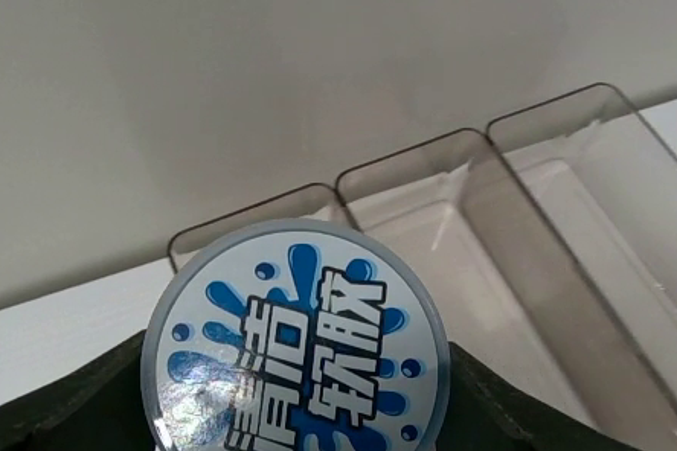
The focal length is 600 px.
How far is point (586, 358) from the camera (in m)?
0.275
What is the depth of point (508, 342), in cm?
30.2
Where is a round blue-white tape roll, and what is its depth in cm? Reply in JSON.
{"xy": [296, 360], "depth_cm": 11.0}
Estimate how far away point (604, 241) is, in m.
0.329
